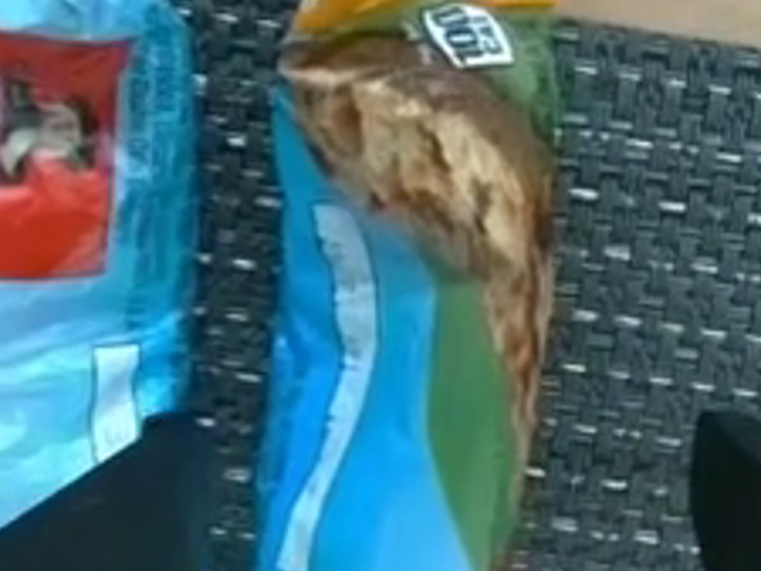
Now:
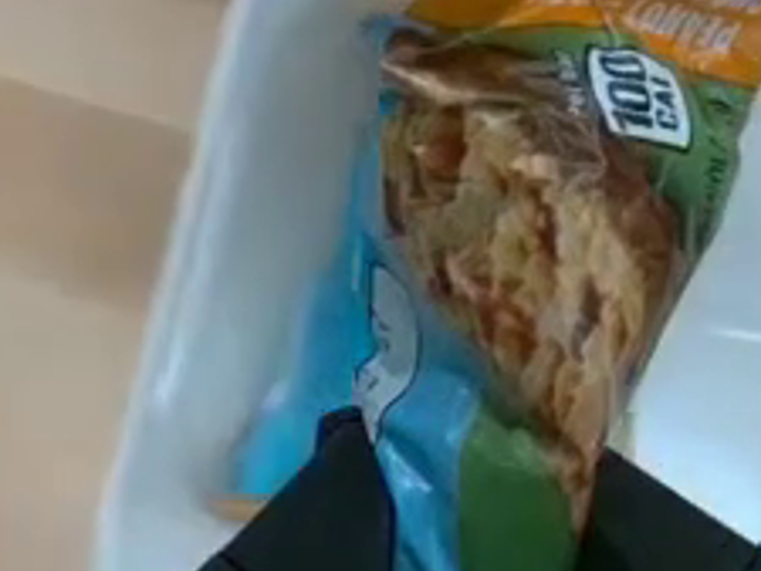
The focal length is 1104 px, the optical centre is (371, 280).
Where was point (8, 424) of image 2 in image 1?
out of view
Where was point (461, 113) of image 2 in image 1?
moved
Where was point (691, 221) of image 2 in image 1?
on the gripper
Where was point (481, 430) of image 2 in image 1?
moved
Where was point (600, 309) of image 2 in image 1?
moved
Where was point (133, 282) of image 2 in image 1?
out of view
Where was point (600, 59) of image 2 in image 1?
moved
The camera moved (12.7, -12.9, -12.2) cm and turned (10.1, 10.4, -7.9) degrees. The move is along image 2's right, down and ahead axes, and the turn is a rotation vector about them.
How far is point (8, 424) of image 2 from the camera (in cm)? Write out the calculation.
In image 1: out of view, so can't triangulate
Estimated depth ~ 25.5 cm
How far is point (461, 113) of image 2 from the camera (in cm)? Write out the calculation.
In image 1: it moved, so can't triangulate
Estimated depth ~ 8.6 cm
